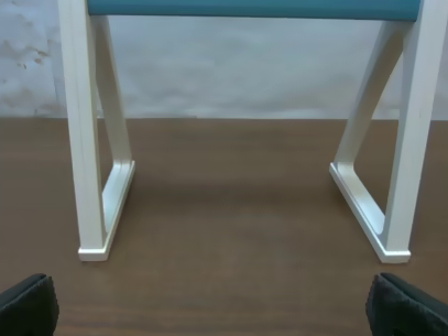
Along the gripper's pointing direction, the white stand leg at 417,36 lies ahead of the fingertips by 8.6 inches.
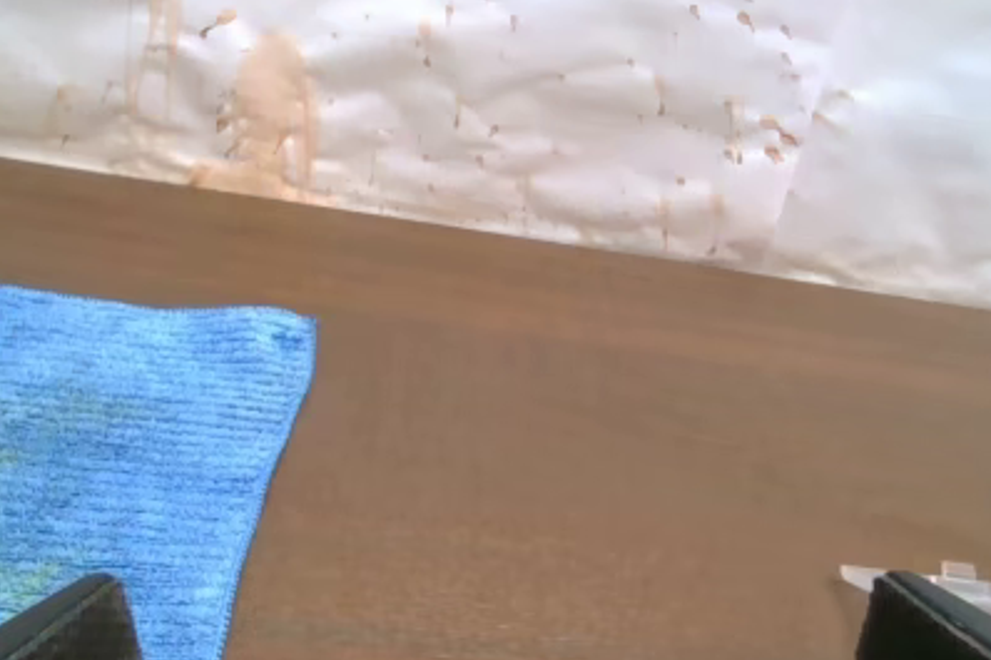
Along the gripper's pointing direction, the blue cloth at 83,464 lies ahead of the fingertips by 7.4 inches.
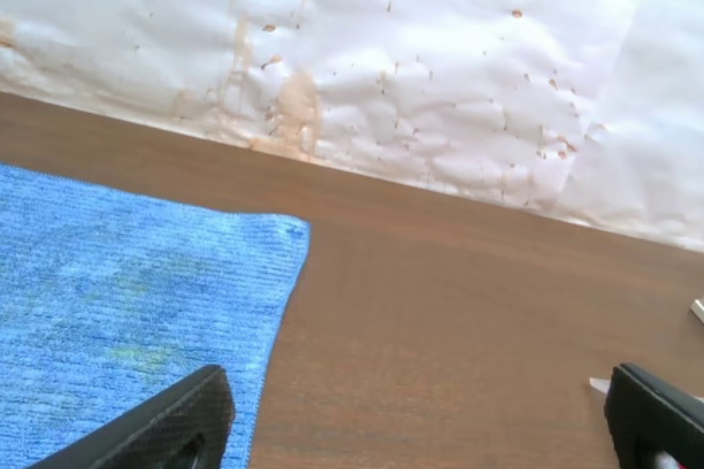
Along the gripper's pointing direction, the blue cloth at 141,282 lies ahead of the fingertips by 7.6 inches.
